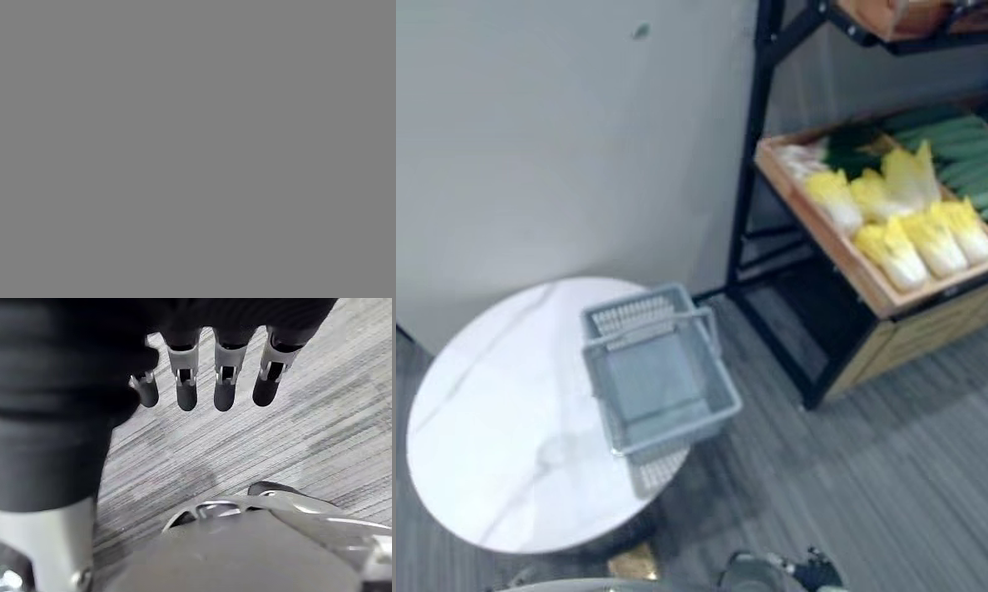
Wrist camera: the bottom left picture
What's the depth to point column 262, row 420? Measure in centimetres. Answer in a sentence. I'd estimate 60.3 cm.
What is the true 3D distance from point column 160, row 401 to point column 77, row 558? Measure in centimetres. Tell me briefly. Looks like 64.4 cm.
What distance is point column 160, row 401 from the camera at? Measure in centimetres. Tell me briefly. Approximately 69.0 cm.
